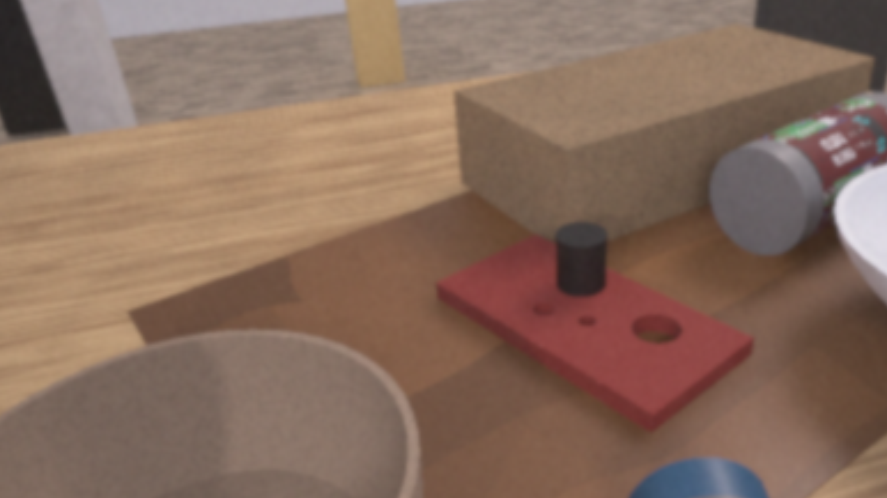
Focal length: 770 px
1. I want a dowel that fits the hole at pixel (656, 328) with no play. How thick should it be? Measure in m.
0.023
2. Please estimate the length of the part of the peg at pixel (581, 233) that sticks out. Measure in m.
0.028
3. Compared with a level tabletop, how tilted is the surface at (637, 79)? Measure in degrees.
0
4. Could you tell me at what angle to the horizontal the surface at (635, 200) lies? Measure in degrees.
90
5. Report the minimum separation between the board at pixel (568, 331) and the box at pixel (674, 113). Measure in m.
0.005
